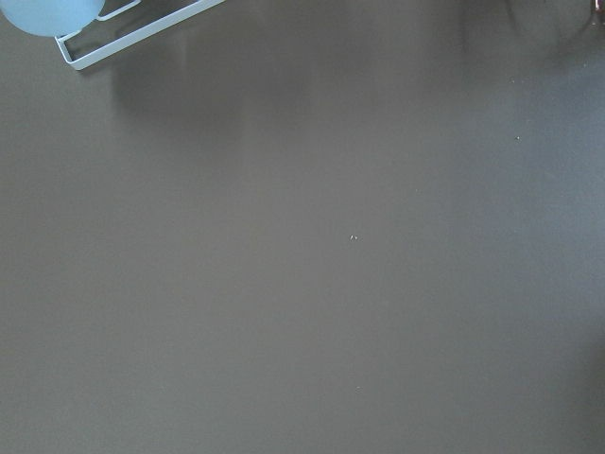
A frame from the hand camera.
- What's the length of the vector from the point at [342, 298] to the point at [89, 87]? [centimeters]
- 30 centimeters.
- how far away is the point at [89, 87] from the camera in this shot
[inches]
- 16 inches.
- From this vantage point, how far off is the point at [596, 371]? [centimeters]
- 38 centimeters.
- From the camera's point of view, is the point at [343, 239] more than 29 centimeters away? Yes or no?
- Yes.
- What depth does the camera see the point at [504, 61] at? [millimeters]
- 402 millimeters.
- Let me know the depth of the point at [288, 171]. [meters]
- 0.40 meters.
